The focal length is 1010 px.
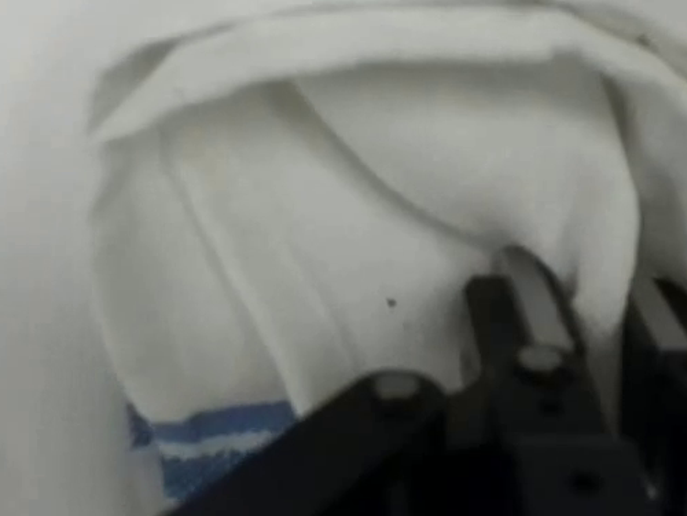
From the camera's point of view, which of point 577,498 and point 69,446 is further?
point 69,446

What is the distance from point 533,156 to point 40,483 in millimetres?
121

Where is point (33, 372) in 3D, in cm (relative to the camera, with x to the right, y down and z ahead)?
(-6.1, 2.3, 20.5)

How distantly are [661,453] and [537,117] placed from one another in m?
0.060

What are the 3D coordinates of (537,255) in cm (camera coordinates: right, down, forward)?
(3.2, -0.1, 16.6)

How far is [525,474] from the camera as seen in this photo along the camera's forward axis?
0.327 ft

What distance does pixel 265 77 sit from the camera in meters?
0.166

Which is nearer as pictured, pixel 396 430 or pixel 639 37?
pixel 396 430

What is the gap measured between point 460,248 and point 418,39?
1.47 inches

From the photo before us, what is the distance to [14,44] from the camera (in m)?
0.187

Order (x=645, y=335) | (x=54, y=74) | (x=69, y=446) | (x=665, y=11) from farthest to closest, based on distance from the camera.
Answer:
(x=69, y=446) → (x=54, y=74) → (x=665, y=11) → (x=645, y=335)

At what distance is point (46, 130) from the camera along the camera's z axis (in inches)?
7.53

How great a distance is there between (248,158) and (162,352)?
0.128 feet

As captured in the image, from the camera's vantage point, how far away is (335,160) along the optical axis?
174 millimetres

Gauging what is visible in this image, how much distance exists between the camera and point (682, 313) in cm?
14.7

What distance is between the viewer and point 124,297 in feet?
0.595

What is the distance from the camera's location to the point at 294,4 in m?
0.162

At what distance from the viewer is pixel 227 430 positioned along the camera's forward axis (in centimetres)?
18.9

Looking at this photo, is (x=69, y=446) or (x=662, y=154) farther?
(x=69, y=446)

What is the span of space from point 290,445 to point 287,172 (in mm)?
73

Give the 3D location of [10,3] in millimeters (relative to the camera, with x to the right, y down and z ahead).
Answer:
(-61, -47, 185)

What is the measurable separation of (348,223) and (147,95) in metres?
0.040

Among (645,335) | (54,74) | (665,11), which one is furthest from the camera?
(54,74)
